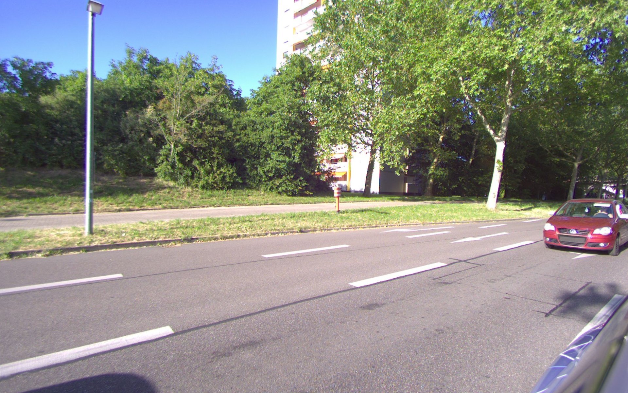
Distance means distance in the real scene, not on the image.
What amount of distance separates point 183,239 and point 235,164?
43.8ft

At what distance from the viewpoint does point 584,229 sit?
8669mm

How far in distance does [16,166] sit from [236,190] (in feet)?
36.6

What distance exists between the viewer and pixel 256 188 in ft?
71.0

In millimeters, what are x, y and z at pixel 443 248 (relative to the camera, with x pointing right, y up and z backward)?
(3744, -1503, -9087)

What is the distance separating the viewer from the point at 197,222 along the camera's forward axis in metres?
11.6

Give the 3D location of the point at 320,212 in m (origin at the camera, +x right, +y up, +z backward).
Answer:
(0.50, -0.90, -15.27)

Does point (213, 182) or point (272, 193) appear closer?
point (213, 182)

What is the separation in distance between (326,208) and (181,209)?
7358 mm

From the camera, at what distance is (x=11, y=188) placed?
49.5 feet

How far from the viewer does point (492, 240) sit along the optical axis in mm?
10856

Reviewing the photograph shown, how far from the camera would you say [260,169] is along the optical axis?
21.6 metres

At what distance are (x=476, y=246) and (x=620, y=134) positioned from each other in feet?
112

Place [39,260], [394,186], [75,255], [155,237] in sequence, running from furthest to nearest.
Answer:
[394,186], [155,237], [75,255], [39,260]

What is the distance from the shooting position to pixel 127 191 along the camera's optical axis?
16958 mm

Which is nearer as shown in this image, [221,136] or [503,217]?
[503,217]

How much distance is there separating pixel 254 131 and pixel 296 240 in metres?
14.0

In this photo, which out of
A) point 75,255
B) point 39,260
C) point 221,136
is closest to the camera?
point 39,260

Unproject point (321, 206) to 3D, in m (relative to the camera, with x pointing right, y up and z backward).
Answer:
(0.67, -0.77, -18.44)

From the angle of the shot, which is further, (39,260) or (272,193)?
(272,193)

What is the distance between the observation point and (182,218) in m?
12.1

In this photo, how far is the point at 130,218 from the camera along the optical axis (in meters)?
12.5

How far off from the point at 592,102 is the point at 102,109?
3089 cm
